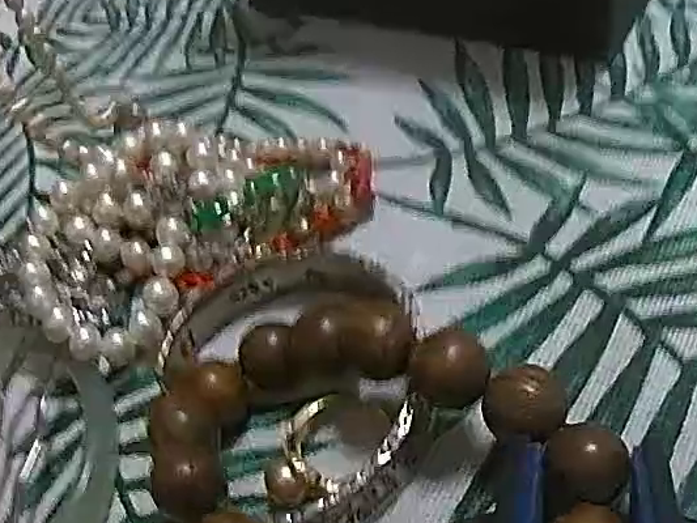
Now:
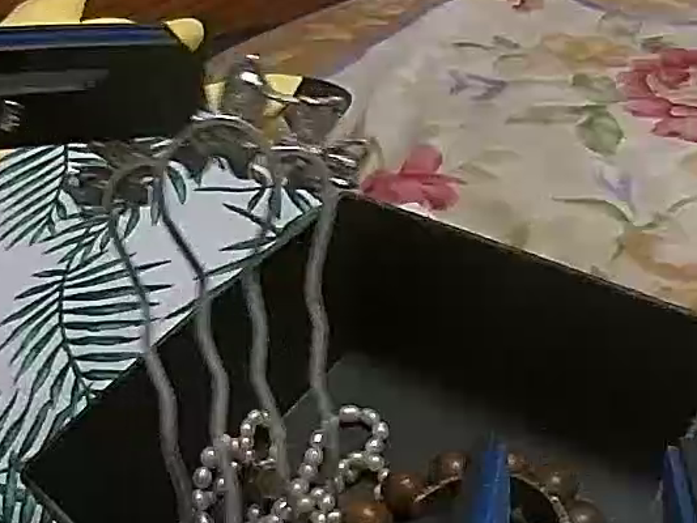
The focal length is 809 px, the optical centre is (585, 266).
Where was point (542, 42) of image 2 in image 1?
out of view
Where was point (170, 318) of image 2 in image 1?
out of view
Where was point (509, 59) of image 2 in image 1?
out of view
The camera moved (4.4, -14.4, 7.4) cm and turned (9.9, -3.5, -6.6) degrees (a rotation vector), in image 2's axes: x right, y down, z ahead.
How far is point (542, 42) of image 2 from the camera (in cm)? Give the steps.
Same point in image 1: out of view, so can't triangulate
Depth ≈ 115.5 cm
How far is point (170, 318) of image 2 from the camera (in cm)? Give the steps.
Same point in image 1: out of view, so can't triangulate
Depth ≈ 27.3 cm
